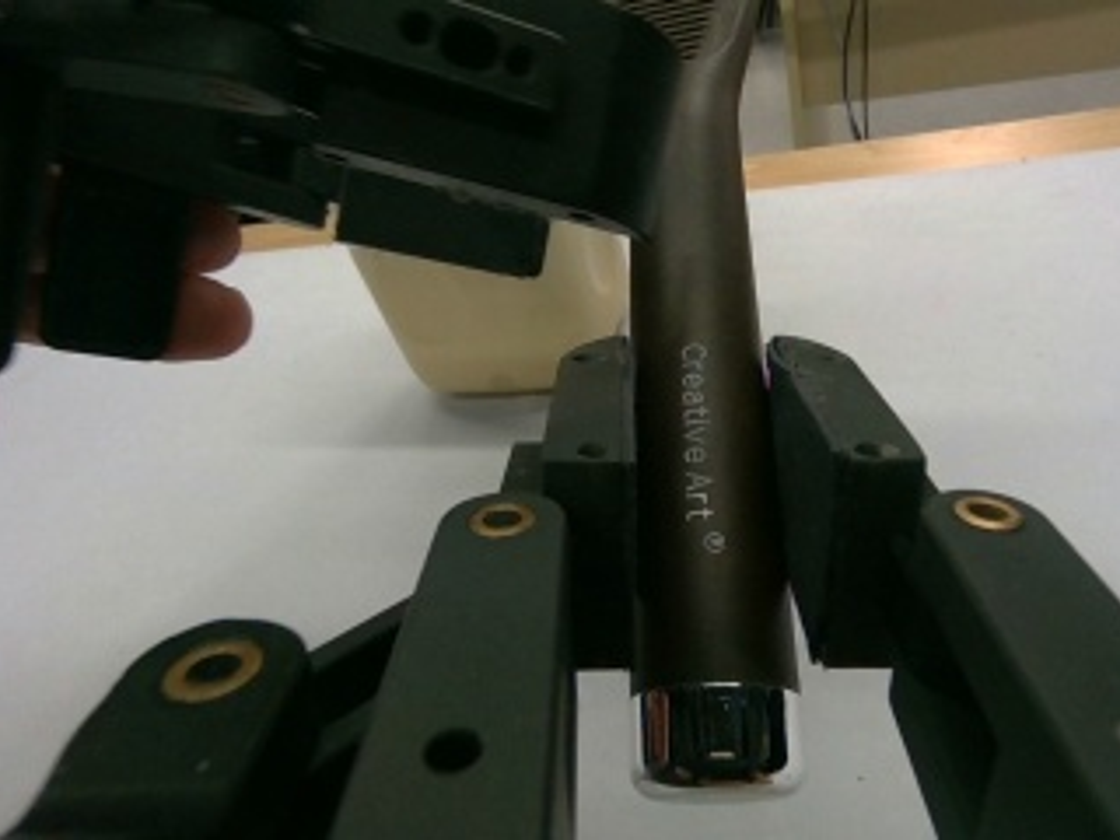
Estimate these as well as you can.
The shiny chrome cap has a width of 1 cm.
